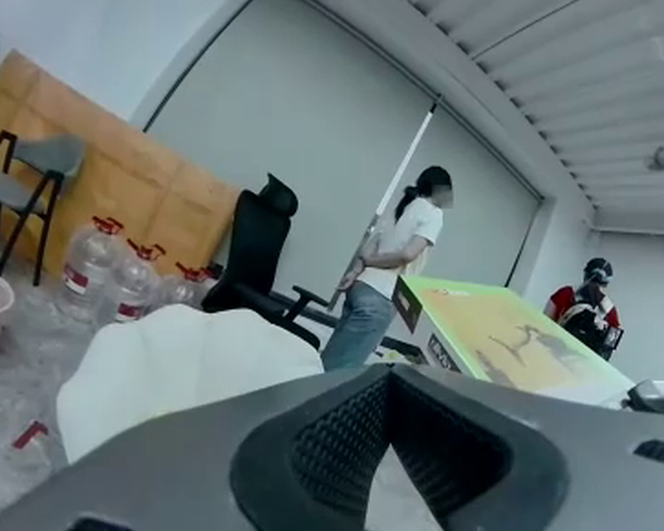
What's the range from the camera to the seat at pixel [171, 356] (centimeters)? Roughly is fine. Maybe 79 centimeters.
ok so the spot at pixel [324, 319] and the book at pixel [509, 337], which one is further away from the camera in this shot The spot at pixel [324, 319], it's more distant.
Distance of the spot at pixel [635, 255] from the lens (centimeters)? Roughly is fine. It's roughly 192 centimeters from the lens.
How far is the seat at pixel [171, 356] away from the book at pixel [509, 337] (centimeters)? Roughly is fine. That's roughly 89 centimeters.
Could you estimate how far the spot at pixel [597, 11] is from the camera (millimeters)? I'd estimate 723 millimeters.
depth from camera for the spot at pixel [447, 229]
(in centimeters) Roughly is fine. It's about 213 centimeters away.
